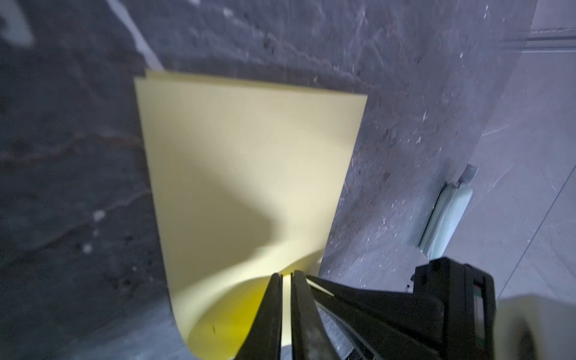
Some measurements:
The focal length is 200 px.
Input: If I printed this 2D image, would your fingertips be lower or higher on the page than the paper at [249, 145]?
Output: lower
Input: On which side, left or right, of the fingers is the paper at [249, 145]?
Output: left
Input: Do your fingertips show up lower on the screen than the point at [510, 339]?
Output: no
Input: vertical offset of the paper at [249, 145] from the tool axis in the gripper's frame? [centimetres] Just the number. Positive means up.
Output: 6.2
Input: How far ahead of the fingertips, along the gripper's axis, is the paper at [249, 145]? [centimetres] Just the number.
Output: 1.0
